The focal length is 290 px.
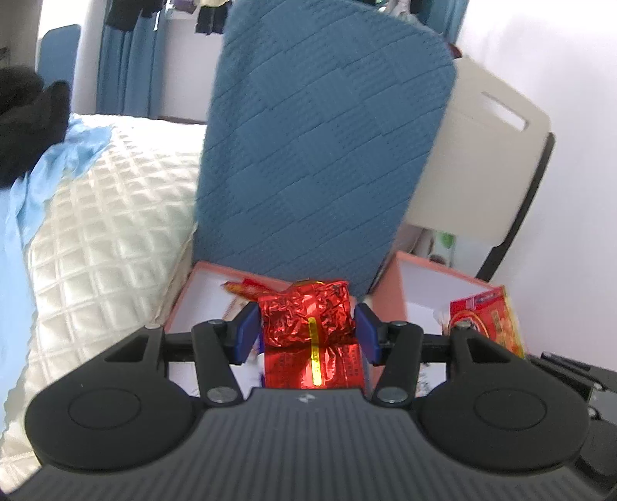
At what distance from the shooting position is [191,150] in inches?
23.26

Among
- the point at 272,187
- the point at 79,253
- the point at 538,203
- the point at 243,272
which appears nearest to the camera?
the point at 79,253

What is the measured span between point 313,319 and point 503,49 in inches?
51.28

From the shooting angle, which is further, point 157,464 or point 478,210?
point 478,210

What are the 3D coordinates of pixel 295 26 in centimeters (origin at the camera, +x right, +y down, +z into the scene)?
(-2.6, -32.2, 33.8)

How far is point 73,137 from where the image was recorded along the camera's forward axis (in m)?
0.442

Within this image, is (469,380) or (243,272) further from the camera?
(243,272)

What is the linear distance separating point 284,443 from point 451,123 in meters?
0.539

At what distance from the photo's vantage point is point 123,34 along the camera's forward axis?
5.409 feet

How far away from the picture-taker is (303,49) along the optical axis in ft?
1.173

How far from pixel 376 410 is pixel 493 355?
1.79 inches

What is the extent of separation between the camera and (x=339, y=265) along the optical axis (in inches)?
21.67

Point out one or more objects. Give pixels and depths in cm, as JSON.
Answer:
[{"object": "crinkled red foil packet", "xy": [309, 328], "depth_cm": 14.0}]

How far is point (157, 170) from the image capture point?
472 mm

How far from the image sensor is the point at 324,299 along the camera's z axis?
147 millimetres

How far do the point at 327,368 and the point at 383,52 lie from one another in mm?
423

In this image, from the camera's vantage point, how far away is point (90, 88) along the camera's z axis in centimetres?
178.7

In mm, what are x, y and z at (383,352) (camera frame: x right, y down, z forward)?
(26, 40, 100)
